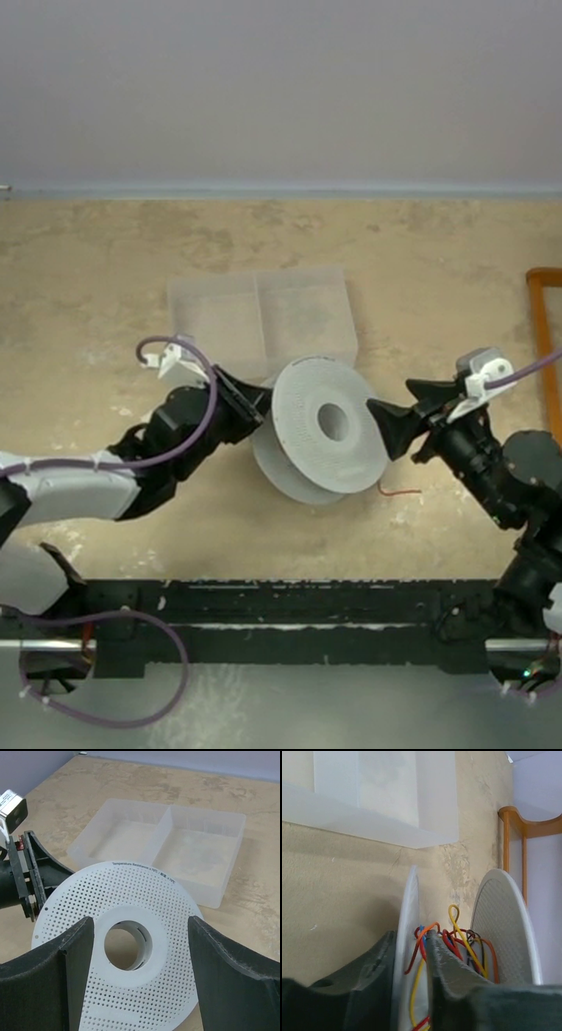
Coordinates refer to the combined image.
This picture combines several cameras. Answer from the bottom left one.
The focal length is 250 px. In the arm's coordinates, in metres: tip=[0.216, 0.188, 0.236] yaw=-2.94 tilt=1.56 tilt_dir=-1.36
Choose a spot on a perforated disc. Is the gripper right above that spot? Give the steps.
Perforated disc: pixel (124, 891)
Where the gripper would land: (170, 998)
Gap right in the image ~ -0.039 m
Gap up in the image ~ 0.102 m
Image right, in the arm's axes = (cos(yaw), sin(yaw)) = (cos(-2.94), sin(-2.94)) = (-0.980, -0.200)
Image up, in the arm's axes = (-sin(yaw), cos(yaw)) = (0.200, -0.980)
Move = gap right * image right + gap up * image up = -0.039 * (-0.980, -0.200) + 0.102 * (0.200, -0.980) = (0.059, -0.092) m
New position = tip + move = (0.216, 0.188) + (0.059, -0.092) = (0.275, 0.096) m
Length of the move = sqrt(0.059**2 + (-0.092)**2) = 0.109 m
Lined up (within 0.02 m)? 0.109 >= 0.02, so no
